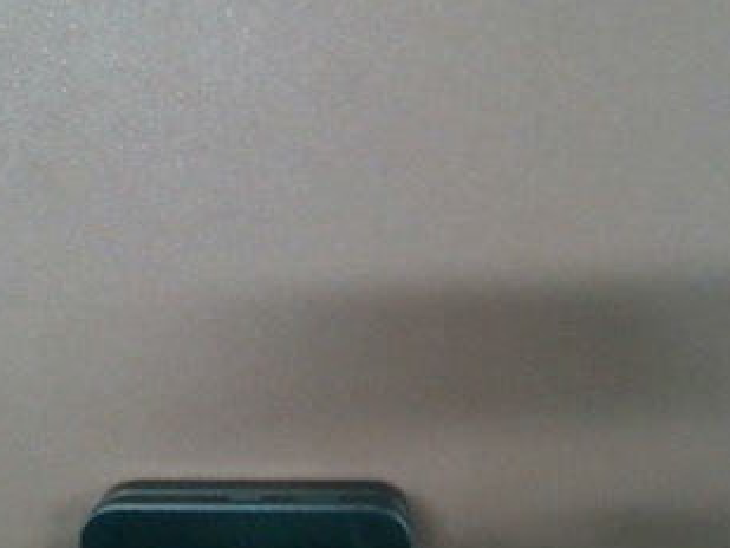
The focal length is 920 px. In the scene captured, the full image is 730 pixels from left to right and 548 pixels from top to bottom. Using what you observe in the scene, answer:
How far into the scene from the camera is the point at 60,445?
20.5 centimetres

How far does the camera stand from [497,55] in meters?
0.197

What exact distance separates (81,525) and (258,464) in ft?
0.143

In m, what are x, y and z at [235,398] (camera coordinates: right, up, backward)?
(-0.029, -0.028, -0.204)

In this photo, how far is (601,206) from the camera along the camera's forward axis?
200 mm

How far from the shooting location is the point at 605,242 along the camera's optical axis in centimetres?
20.1

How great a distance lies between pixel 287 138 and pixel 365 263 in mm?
32

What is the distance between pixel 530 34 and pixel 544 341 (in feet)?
0.217

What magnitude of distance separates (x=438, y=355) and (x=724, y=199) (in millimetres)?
69

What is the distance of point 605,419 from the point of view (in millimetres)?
205

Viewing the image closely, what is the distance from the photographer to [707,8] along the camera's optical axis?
0.645 ft

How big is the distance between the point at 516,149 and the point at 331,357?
0.198 feet

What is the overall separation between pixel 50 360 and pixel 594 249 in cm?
12.3

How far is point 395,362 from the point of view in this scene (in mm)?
203

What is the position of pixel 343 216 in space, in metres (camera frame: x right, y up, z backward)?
(-0.005, 0.013, -0.200)

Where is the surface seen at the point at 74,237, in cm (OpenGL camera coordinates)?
(-6.5, 0.8, -20.0)

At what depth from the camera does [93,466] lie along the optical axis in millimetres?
205

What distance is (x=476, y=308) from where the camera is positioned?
202 mm
